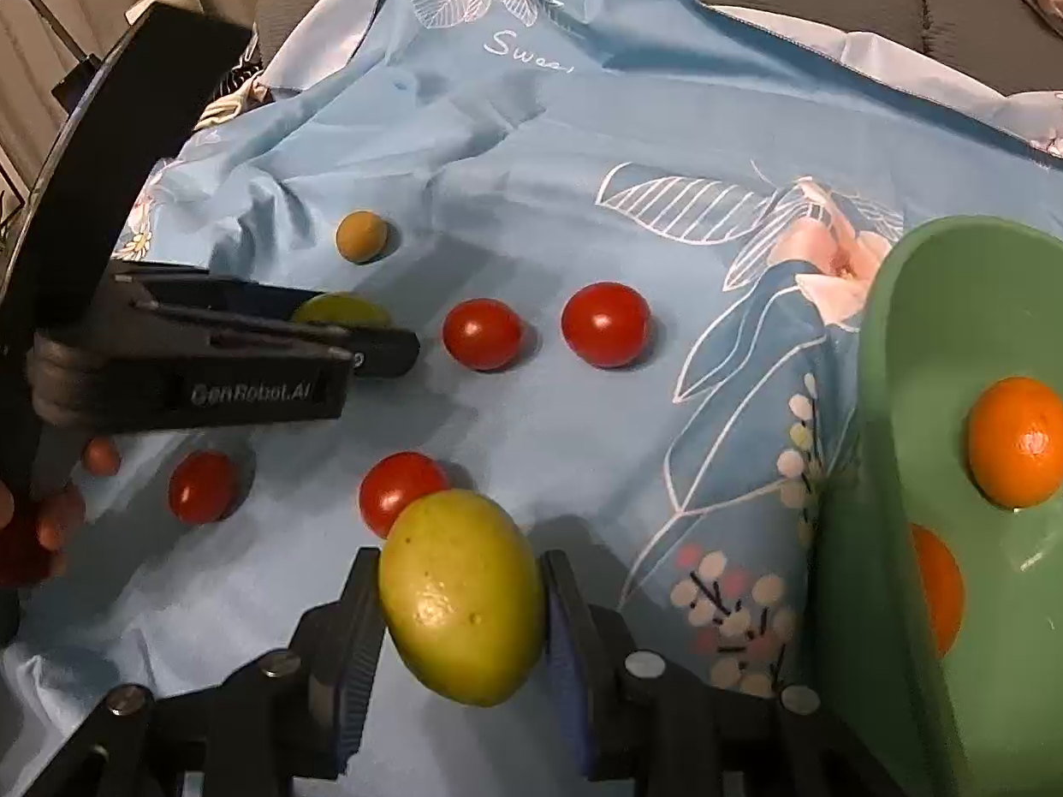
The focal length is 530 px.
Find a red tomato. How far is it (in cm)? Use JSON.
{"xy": [604, 323], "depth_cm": 17.1}
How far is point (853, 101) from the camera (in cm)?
28.2
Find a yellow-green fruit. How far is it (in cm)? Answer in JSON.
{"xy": [462, 597], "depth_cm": 9.3}
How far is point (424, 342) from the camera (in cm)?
21.4
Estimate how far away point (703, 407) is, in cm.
15.7
